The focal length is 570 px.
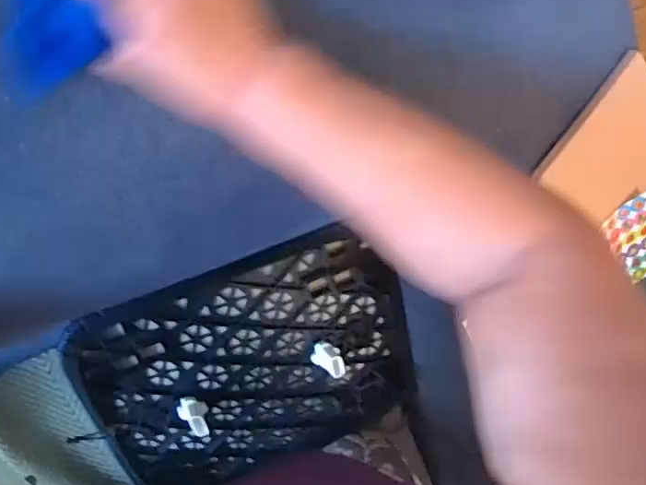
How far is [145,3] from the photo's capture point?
28.5 cm

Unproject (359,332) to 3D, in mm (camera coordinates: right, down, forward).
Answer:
(44, 113, 695)

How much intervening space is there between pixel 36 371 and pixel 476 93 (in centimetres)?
53.3

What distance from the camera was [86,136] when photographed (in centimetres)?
33.5

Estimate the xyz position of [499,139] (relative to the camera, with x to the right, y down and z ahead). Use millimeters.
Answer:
(144, -81, 440)

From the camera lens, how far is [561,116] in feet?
1.521

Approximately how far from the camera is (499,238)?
0.986 ft

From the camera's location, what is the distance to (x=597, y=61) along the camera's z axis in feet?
1.533

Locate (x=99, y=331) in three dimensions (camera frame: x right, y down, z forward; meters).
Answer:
(-0.225, 0.098, 0.541)

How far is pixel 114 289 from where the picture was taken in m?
0.414

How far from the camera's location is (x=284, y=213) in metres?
0.421

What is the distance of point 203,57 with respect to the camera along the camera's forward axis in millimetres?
307

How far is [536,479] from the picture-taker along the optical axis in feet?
0.695
